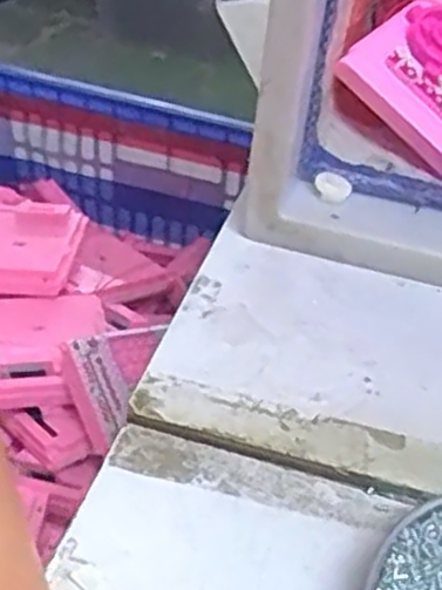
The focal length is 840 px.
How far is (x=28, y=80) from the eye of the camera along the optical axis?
1.229 metres

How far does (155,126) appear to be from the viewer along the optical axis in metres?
1.207

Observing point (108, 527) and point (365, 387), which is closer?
point (108, 527)

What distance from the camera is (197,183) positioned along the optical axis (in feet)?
4.032

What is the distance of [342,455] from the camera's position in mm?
386

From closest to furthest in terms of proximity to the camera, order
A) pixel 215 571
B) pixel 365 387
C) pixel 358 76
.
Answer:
pixel 215 571 → pixel 365 387 → pixel 358 76

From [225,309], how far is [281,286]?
4.1 centimetres

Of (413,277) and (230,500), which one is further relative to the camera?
(413,277)

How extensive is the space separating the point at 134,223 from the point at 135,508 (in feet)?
3.209

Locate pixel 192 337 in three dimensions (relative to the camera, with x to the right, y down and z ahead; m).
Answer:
(-0.015, 0.023, 0.448)

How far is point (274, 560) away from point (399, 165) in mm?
307

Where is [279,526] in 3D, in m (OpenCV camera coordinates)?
(0.026, 0.102, 0.366)

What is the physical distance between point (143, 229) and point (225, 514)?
0.980 m

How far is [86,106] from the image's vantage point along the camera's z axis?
3.982ft

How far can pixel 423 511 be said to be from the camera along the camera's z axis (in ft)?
1.138

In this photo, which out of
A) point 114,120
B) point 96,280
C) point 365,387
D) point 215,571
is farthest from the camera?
point 114,120

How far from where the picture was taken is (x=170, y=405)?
1.325 feet

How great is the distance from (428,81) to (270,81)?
15.2cm

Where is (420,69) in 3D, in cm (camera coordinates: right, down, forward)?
(13.2, -14.9, 55.7)

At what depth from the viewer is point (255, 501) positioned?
37.6 cm

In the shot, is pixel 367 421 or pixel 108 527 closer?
pixel 108 527

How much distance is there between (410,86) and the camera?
554 mm

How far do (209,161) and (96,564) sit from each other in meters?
0.919
